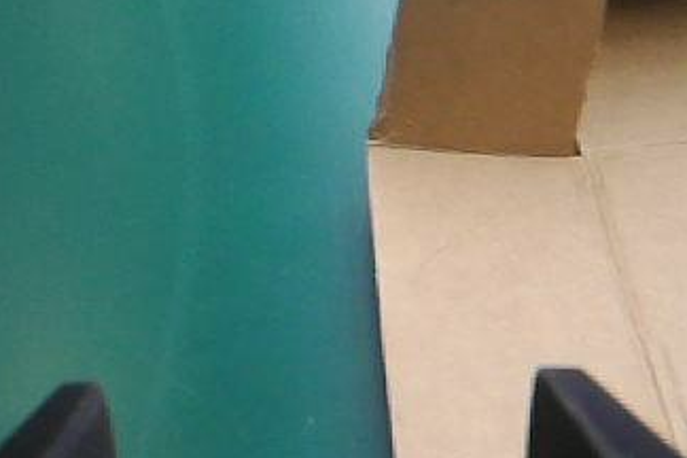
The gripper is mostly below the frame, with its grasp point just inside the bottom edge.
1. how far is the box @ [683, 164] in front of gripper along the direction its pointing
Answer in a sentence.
Counting only the direction the gripper points, the box @ [683, 164] is ahead of the jaw tips by 33.3 centimeters.
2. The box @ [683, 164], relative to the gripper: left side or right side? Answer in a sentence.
The lateral correction needed for the box @ [683, 164] is to the right.
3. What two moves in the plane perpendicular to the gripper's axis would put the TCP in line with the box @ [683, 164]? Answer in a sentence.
To line the gripper up with the box @ [683, 164] in its own frame, it should move 16.6 centimeters to the right and 8.7 centimeters down.
